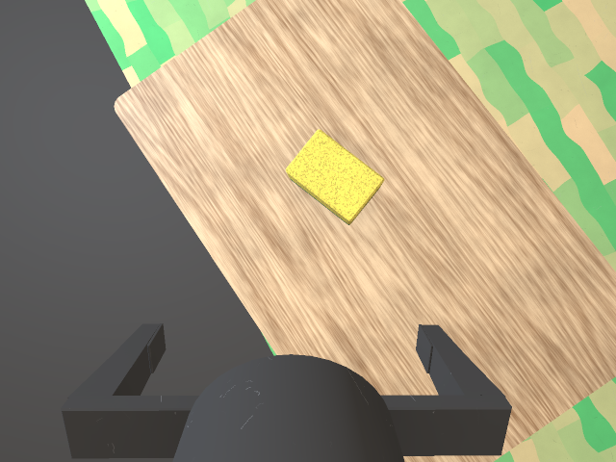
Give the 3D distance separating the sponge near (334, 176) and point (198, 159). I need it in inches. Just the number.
6.6

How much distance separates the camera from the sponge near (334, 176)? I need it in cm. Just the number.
40.8

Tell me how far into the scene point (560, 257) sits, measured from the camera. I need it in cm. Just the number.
42.5

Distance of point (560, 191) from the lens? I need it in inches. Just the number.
17.0

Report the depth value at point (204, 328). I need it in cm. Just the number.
125.3

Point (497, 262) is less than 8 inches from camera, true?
No

